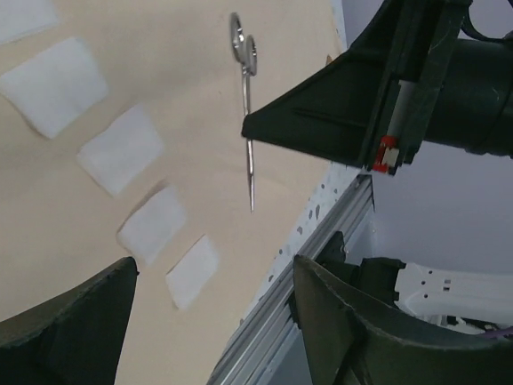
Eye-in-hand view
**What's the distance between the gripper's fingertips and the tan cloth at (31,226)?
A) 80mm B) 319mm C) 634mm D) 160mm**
D) 160mm

